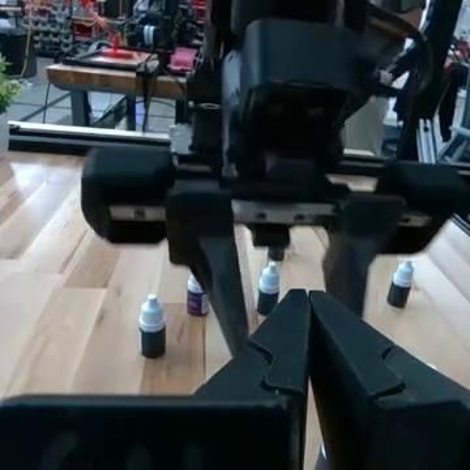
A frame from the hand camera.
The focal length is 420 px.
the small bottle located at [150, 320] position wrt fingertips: 10cm left / 10cm down / 17cm forward
